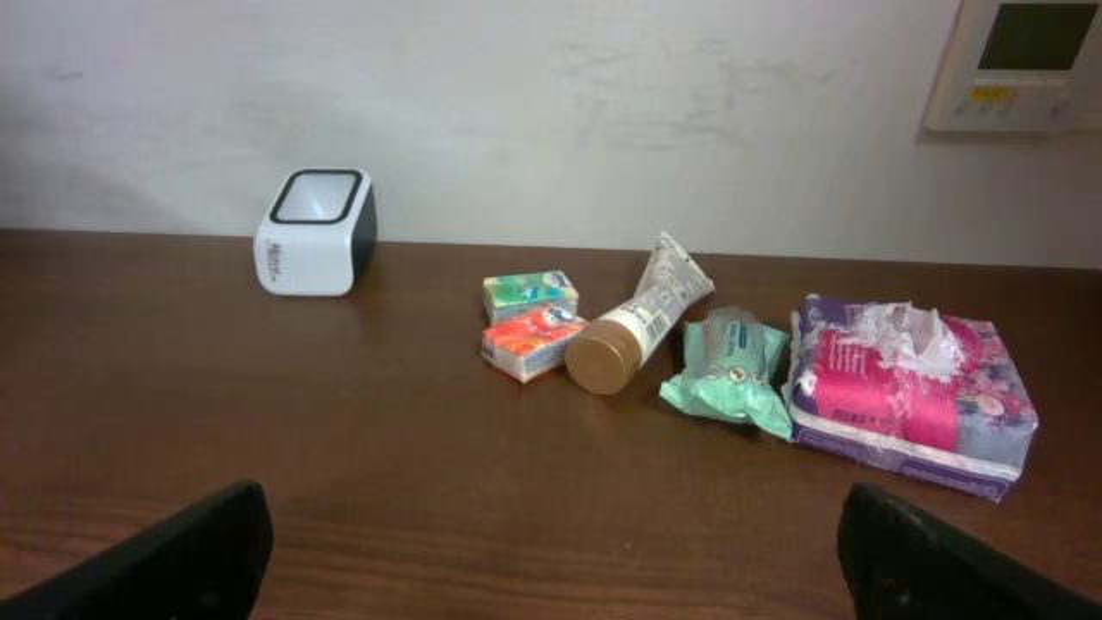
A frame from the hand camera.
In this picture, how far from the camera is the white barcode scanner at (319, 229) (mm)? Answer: The white barcode scanner at (319, 229) sits about 501 mm away.
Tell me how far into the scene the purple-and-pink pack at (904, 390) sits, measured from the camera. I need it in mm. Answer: I'd say 313 mm.
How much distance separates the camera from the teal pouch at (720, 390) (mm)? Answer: Looks like 349 mm.
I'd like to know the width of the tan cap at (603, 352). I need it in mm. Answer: That'd be about 50 mm.
